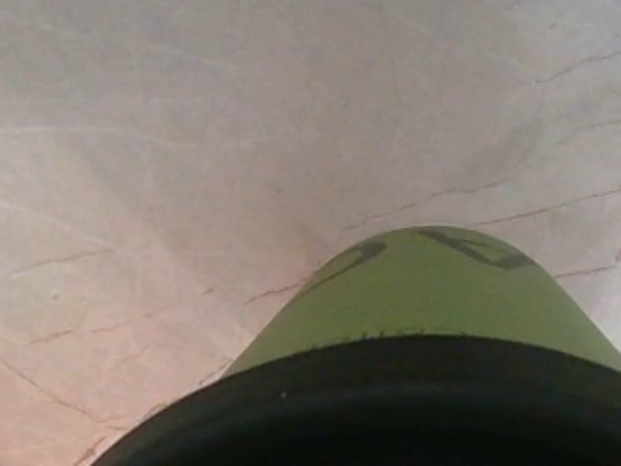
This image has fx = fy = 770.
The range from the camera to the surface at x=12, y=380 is 7.5 inches.
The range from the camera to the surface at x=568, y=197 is 6.3 inches.
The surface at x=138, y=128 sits 6.7 inches from the camera.
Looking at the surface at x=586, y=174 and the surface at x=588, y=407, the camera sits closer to the surface at x=588, y=407.
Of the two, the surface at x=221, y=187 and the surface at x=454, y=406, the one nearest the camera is the surface at x=454, y=406.
